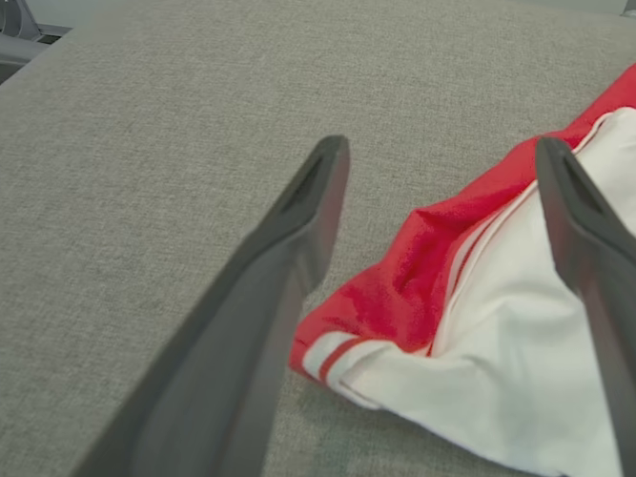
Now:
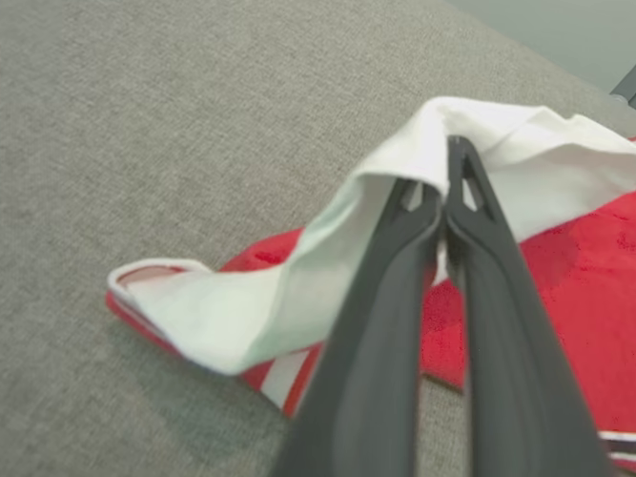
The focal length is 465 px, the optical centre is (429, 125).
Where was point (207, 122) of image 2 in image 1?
[269, 177]
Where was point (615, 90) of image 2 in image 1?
[627, 7]
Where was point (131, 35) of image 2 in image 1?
[179, 128]
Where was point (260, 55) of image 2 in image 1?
[291, 104]
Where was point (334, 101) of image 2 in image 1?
[367, 120]
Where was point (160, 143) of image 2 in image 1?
[239, 209]
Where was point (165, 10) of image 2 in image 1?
[198, 96]
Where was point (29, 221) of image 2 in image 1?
[163, 308]
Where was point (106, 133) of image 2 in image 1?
[193, 216]
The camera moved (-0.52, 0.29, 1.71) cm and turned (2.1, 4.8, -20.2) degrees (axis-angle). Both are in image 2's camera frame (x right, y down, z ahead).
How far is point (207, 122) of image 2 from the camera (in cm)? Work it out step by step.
Same point in image 1: (269, 177)
Lens distortion: small
With the camera's turn undone = (269, 177) rotated by (-2.1, -4.8, 20.2) degrees = (213, 128)
Parallax in x = 213 - 207 = 6 px, too small to triangulate
Depth by eye: about 19.2 cm
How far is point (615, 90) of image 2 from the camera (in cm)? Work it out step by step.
Same point in image 1: (627, 7)
Lens distortion: small
With the camera's turn undone = (627, 7) rotated by (-2.1, -4.8, 20.2) degrees = (606, 94)
Parallax in x = 606 - 615 = -9 px, too small to triangulate
Depth by eye: about 68.0 cm
